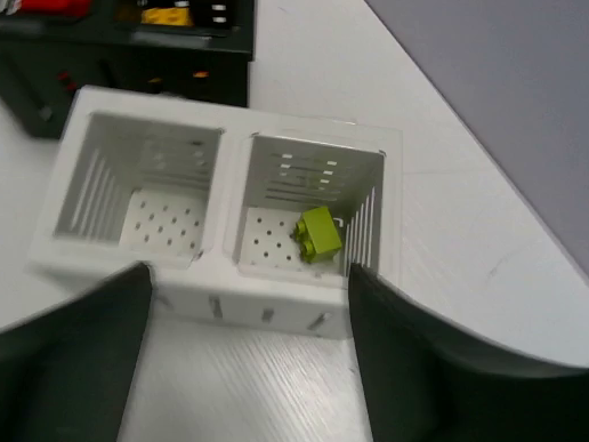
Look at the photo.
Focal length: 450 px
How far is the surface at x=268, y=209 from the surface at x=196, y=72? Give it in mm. approximately 116 mm
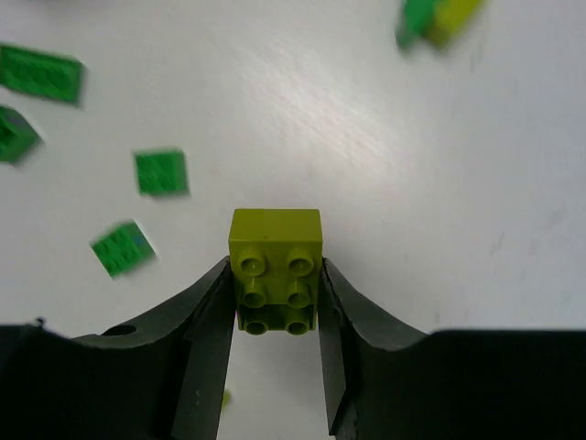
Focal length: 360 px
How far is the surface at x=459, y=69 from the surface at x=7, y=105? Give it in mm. approximately 343 mm
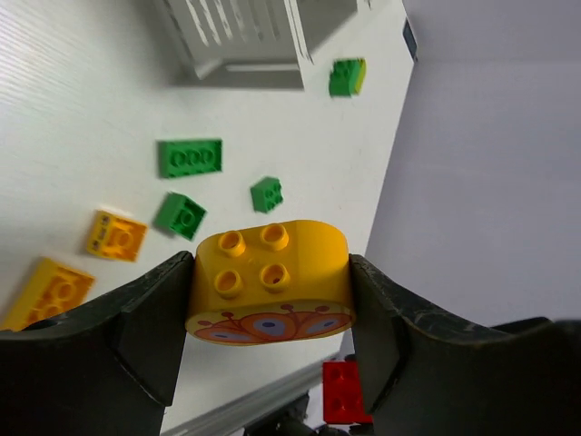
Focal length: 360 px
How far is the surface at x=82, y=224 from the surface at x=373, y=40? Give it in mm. approximately 537 mm
